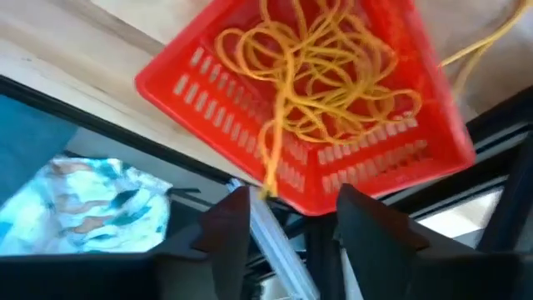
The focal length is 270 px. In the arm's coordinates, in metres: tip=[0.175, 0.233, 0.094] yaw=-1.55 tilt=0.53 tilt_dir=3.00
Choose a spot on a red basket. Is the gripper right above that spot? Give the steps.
Red basket: pixel (249, 142)
Spot straight below the gripper: (303, 66)
Offset right in the picture: about -0.030 m
Offset up in the picture: about -0.035 m
Picture right, in the arm's axes = (cos(yaw), sin(yaw)) = (cos(-1.55), sin(-1.55)) = (0.021, -1.000)
Picture up, in the arm's axes = (-sin(yaw), cos(yaw)) = (1.000, 0.021)
Move = offset right * picture right + offset up * picture up = -0.030 * (0.021, -1.000) + (-0.035) * (1.000, 0.021) = (-0.036, 0.029) m
New position = tip + move = (0.175, 0.233) + (-0.036, 0.029) = (0.139, 0.262) m
Length of the move = sqrt((-0.036)^2 + 0.029^2) = 0.046 m
Lined up (within 0.02 m)? 0.046 >= 0.02, so no
